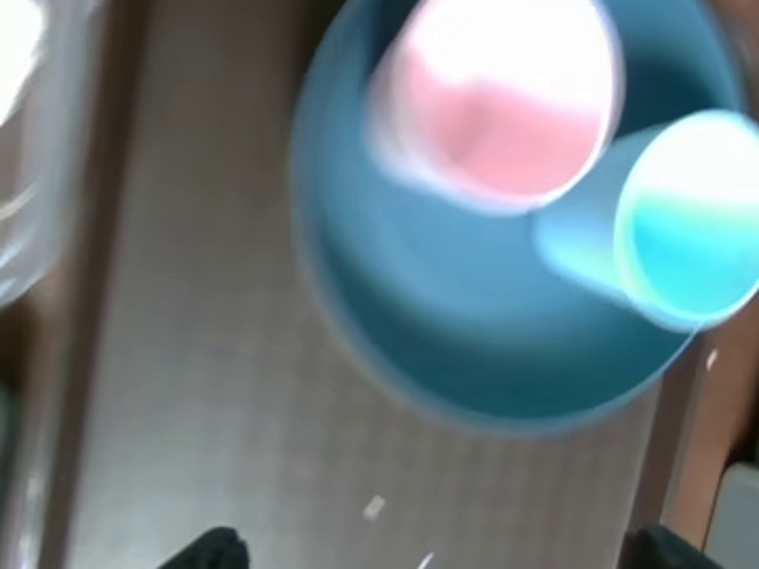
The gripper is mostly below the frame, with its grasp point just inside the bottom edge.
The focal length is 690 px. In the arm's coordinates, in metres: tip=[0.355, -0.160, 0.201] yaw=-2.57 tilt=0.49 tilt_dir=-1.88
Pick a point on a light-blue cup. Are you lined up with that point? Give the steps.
Light-blue cup: at (663, 232)
Going straight down, the gripper lands at: (239, 329)
Error right in the image: about 0.170 m
Error up in the image: about 0.041 m
Image right, in the arm's axes = (cos(yaw), sin(yaw)) = (cos(-2.57), sin(-2.57)) = (-0.841, -0.541)
Image up, in the arm's axes = (-sin(yaw), cos(yaw)) = (0.541, -0.841)
Move = error right * image right + error up * image up = 0.170 * (-0.841, -0.541) + 0.041 * (0.541, -0.841) = (-0.121, -0.126) m
Target = tip + move = (0.355, -0.160) + (-0.121, -0.126) = (0.234, -0.286) m
Distance to move = sqrt((-0.121)^2 + (-0.126)^2) = 0.175 m
Lined up (within 0.02 m)? 0.175 >= 0.02, so no
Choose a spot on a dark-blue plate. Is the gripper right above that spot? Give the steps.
Dark-blue plate: at (502, 348)
Going straight down, the gripper lands at: (239, 329)
Error right in the image: about 0.115 m
Error up in the image: about -0.013 m
Image right, in the arm's axes = (cos(yaw), sin(yaw)) = (cos(-2.57), sin(-2.57)) = (-0.841, -0.541)
Image up, in the arm's axes = (-sin(yaw), cos(yaw)) = (0.541, -0.841)
Move = error right * image right + error up * image up = 0.115 * (-0.841, -0.541) + (-0.013) * (0.541, -0.841) = (-0.104, -0.051) m
Target = tip + move = (0.355, -0.160) + (-0.104, -0.051) = (0.251, -0.211) m
Distance to move = sqrt((-0.104)^2 + (-0.051)^2) = 0.116 m
Lined up (within 0.02 m)? 0.116 >= 0.02, so no
